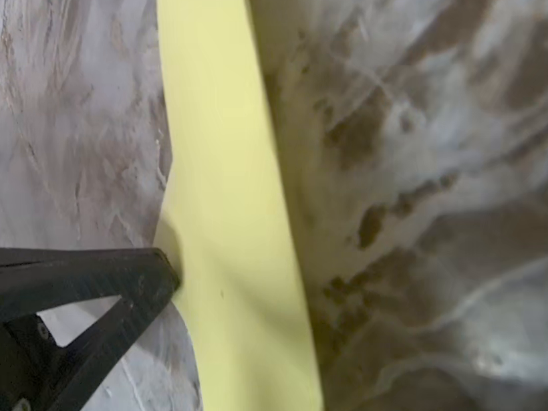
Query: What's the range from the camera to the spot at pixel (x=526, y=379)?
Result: Roughly 8.4 cm
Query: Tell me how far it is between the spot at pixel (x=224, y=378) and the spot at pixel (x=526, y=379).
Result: Roughly 8.2 cm
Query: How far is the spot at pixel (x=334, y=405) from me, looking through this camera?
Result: Roughly 11.4 cm
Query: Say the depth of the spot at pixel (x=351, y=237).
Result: Roughly 10.5 cm
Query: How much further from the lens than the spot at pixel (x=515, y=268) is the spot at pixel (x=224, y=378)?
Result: Roughly 5.4 cm
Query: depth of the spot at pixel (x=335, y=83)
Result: Roughly 10.3 cm
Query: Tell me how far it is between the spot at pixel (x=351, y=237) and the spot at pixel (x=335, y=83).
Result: Roughly 3.2 cm
